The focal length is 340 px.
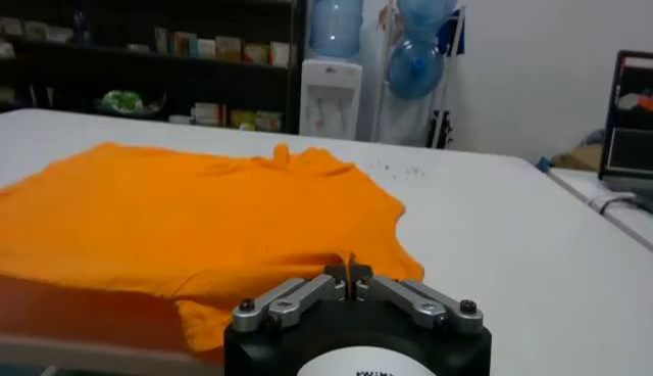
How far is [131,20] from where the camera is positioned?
1.981 m

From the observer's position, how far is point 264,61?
1897 millimetres

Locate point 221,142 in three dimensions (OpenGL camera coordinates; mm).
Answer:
(-227, 107, -712)

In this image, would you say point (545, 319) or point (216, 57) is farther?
point (216, 57)

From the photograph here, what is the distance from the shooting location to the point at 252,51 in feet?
6.199

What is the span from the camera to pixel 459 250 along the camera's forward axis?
0.431 metres

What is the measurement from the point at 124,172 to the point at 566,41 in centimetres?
224.0

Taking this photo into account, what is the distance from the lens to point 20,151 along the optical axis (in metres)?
0.582

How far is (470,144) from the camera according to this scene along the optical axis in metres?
2.118

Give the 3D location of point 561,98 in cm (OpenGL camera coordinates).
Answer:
(136.8, 55.5, -195.7)

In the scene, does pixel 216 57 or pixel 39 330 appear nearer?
pixel 39 330

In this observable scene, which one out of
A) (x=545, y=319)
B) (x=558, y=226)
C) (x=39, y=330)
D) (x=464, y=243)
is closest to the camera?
(x=39, y=330)

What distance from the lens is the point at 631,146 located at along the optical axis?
0.655 metres

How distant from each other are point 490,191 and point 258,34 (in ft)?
5.875

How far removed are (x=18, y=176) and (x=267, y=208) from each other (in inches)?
15.24

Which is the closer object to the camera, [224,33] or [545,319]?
[545,319]

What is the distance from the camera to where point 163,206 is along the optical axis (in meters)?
0.449

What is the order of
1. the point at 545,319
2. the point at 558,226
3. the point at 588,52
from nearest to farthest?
the point at 545,319 → the point at 558,226 → the point at 588,52

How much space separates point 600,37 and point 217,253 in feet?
7.673

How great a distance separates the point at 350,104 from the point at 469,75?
78.8 centimetres

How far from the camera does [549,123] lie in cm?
202.1

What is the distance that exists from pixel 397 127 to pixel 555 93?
3.046ft

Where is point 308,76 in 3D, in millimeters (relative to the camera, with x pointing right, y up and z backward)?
(-100, 573, -1647)
